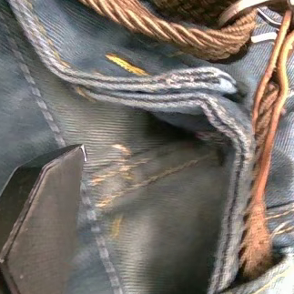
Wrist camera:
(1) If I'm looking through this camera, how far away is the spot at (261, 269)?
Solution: 9.5 cm
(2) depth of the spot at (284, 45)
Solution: 8.7 cm
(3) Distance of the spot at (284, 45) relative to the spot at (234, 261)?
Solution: 5.8 cm
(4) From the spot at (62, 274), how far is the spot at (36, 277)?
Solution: 1.2 cm
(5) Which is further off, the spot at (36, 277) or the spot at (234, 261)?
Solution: The spot at (234, 261)
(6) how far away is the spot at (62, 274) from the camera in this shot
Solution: 8.2 cm
